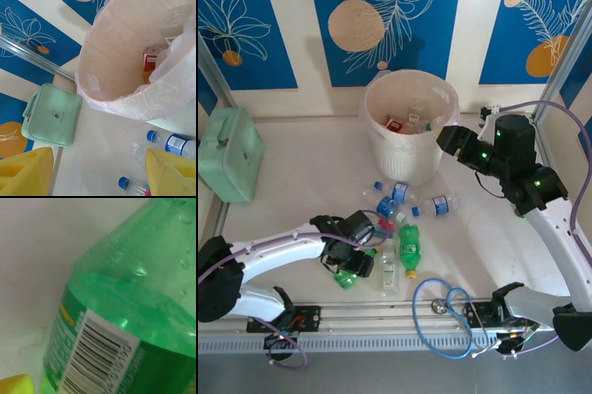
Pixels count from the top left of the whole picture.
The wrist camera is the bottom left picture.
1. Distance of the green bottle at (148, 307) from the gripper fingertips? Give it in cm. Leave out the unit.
4.5
